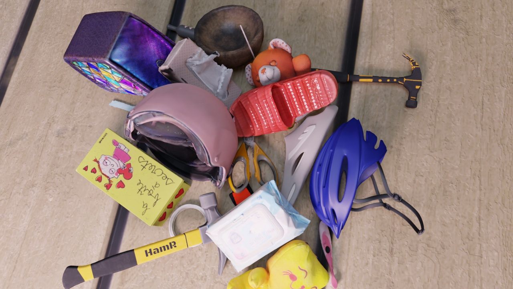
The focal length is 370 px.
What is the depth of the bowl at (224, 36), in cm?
86.9
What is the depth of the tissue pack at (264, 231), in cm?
70.6
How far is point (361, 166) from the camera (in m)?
0.639
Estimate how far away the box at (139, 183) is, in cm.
81.8
